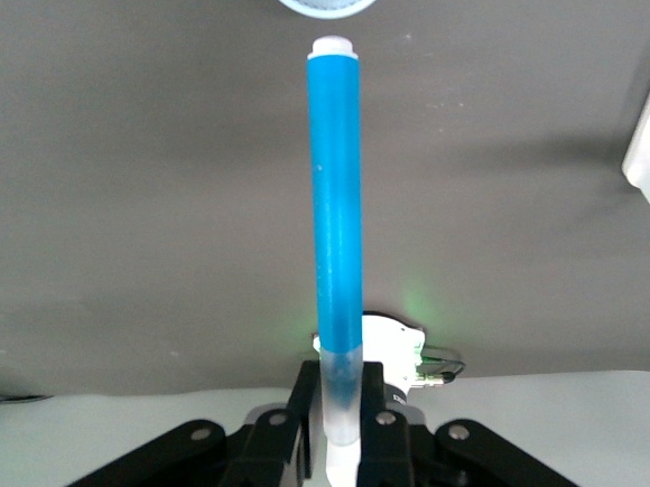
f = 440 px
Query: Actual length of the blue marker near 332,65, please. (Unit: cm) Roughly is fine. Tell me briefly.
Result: Approximately 14 cm.
